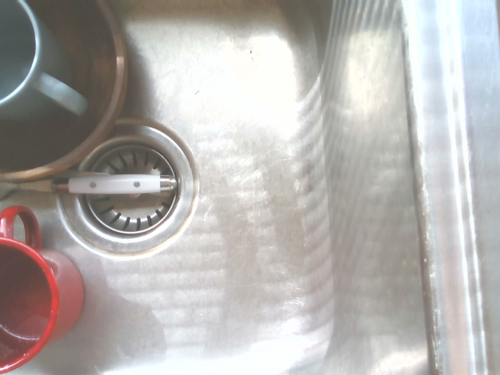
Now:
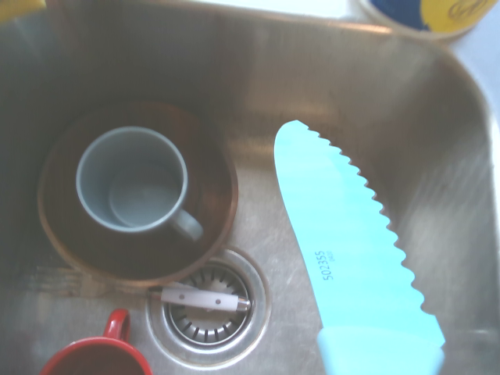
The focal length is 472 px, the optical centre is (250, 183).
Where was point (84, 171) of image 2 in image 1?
out of view
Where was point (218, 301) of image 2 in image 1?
[137, 184]
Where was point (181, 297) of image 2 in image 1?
[92, 185]
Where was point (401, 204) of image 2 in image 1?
[327, 28]
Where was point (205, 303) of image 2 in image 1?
[122, 188]
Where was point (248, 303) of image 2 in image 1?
[173, 181]
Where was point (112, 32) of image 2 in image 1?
out of view
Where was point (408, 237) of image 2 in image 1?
[336, 65]
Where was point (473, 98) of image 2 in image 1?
out of view
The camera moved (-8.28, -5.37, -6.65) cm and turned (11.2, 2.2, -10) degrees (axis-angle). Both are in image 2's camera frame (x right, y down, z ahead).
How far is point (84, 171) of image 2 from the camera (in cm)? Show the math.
In image 1: out of view, so can't triangulate
Depth by eye ≈ 38.4 cm
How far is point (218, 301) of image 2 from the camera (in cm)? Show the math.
In image 1: (137, 184)
Lens distortion: small
Without the rotation = (137, 184) rotated by (-11.2, -2.2, 10) degrees = (109, 255)
Parallax in x = 109 − 218 = -109 px
Pixels from centre = 109 − 250 = -141 px
Depth = (focal length × move right − pixels from centre × move ahead) ÷ parallax = (472 × (-8.28) − (-141) × (-6.65)) ÷ (-109) = (-3908.16 − 937.65) ÷ (-109) = -4845.81 ÷ (-109) = 44.5 cm
